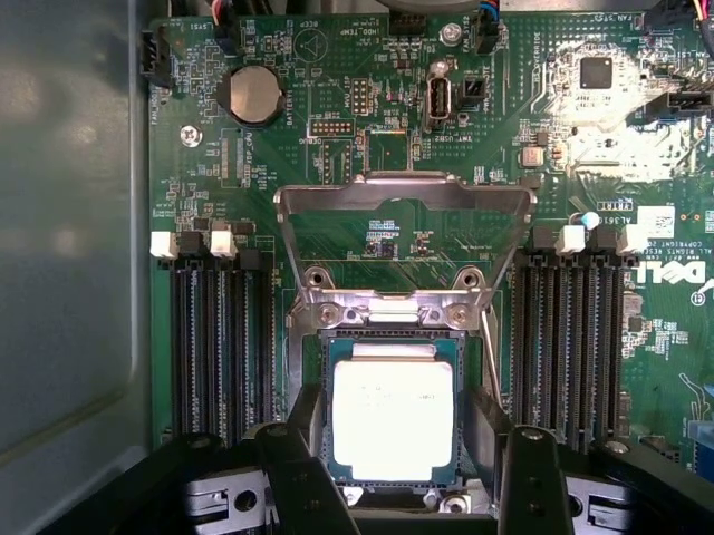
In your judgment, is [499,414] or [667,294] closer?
[499,414]

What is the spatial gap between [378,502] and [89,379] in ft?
0.348

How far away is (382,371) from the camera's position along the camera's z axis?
15.3cm

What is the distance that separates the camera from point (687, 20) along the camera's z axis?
14.7 centimetres

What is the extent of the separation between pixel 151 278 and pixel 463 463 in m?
0.132

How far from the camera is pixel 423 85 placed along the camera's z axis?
0.157 m

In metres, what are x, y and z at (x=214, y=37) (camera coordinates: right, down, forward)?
(-0.048, -0.080, 0.148)

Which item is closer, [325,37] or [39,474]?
[39,474]

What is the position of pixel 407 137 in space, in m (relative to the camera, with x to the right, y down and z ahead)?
(0.018, -0.048, 0.157)

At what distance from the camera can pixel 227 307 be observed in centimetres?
15.8

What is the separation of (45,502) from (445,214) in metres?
0.148

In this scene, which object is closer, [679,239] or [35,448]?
[35,448]

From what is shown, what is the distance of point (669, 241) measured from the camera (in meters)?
0.155

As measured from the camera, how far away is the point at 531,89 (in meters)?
0.155

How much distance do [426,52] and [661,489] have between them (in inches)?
5.69

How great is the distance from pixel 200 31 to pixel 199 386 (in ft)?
0.426

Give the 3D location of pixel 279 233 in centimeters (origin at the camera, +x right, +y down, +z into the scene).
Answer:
(-2.8, -1.4, 16.1)

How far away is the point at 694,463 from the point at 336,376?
13.4 centimetres

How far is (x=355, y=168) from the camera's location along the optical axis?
15.9 cm

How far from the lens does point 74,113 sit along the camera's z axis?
12.5 cm

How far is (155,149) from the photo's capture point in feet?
0.529
